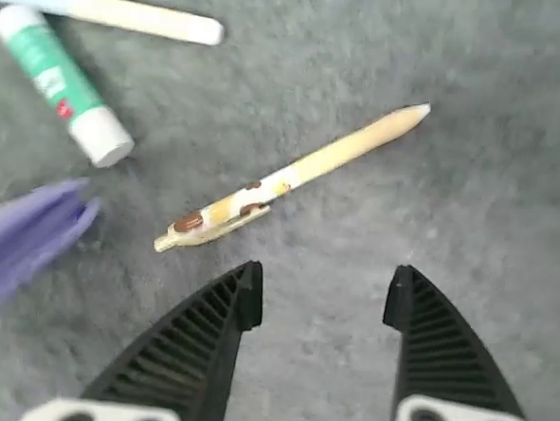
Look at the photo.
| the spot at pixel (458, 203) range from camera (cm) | 19.4 |
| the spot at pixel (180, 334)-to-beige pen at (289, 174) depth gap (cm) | 10.1 |
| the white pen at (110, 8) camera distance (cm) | 20.9 |
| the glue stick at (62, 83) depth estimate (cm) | 20.7 |
